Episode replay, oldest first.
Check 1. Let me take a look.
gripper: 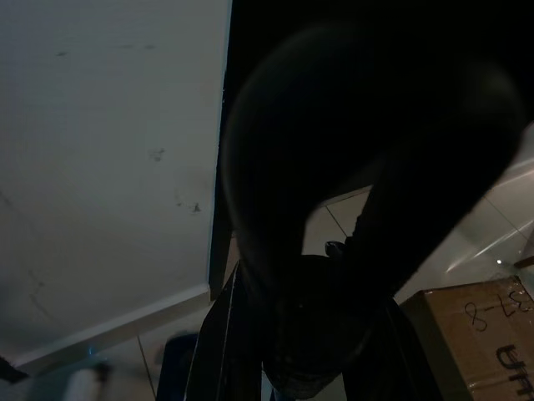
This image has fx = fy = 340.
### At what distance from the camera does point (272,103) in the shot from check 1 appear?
~6.4 cm.

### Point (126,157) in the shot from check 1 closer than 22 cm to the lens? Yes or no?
No.

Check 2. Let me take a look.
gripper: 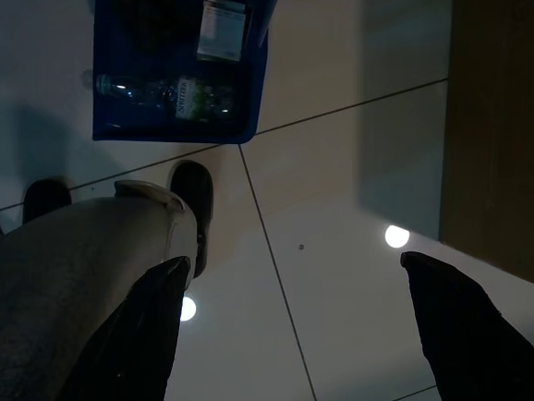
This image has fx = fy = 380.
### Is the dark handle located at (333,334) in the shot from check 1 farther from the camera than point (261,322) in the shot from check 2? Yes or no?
No.

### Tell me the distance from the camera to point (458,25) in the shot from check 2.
~60.5 cm.

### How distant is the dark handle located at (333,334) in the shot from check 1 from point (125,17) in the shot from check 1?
~23.3 cm.

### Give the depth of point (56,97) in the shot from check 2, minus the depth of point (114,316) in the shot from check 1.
-8.5 cm.

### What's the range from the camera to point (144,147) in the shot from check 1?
~31.5 cm.

